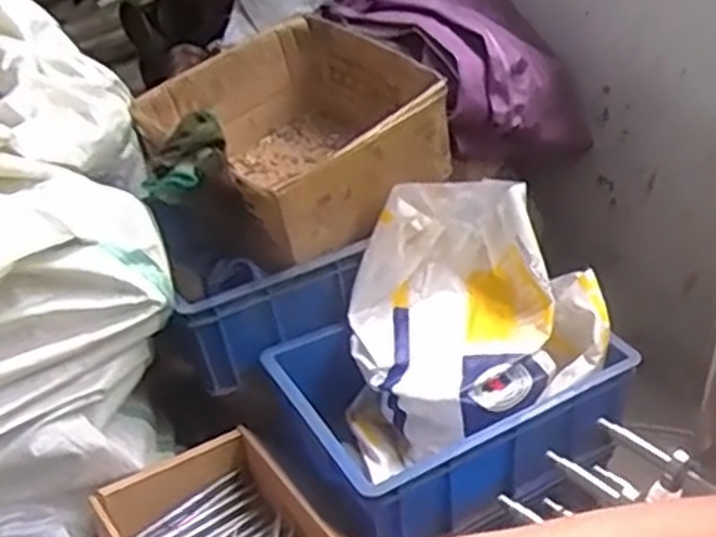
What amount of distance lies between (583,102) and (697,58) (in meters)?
0.238

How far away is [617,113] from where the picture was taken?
136.2 centimetres

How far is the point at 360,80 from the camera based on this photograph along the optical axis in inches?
50.36

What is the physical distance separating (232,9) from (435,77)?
2.115ft

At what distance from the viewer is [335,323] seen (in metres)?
1.110

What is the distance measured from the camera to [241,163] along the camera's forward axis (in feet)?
4.098

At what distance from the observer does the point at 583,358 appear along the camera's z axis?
0.992 meters

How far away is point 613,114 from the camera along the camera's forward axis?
1.367m

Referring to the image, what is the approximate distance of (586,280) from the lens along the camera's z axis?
1.044 meters

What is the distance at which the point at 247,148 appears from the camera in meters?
1.300

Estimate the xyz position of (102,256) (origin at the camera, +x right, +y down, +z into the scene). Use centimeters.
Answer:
(-26.3, -0.7, 96.7)

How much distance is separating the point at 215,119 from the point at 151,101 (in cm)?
14.7

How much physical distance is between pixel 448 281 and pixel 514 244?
108 mm

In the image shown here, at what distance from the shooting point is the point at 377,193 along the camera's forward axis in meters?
1.097

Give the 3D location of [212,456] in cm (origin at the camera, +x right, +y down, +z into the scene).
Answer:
(-17.4, 23.4, 106.0)

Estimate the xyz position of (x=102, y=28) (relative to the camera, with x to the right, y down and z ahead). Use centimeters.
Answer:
(-43.1, -41.2, 165.5)

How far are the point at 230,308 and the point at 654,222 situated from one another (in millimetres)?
690

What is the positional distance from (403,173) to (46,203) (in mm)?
408
